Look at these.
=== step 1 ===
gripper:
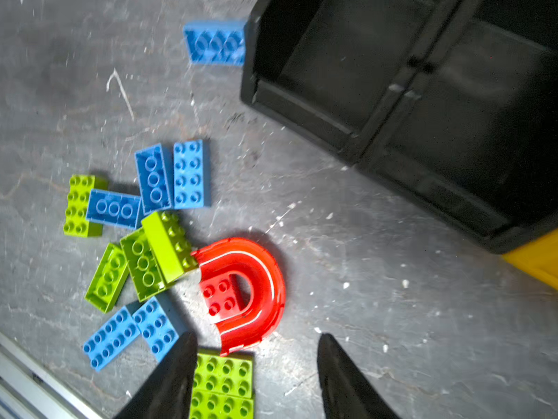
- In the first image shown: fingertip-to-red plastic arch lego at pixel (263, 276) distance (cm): 12.7
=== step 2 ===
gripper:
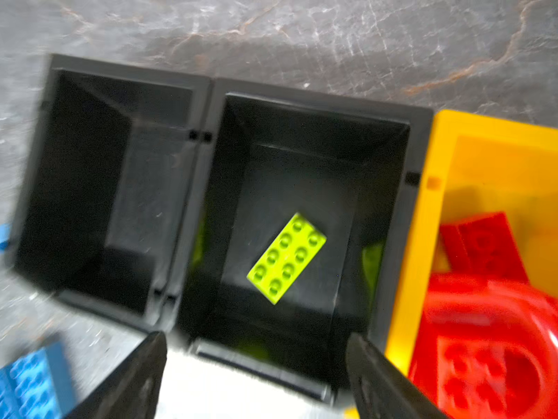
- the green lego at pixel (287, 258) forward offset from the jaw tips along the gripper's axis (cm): 8.8
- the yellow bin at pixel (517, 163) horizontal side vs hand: right
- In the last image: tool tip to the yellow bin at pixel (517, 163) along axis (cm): 6.1
